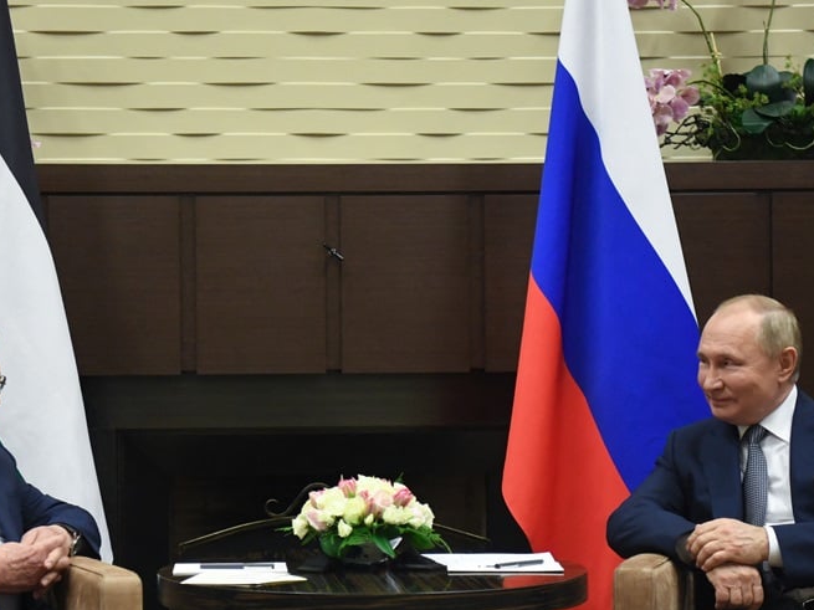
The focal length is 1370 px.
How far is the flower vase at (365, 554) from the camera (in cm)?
304.3
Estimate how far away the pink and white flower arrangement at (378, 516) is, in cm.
297.3
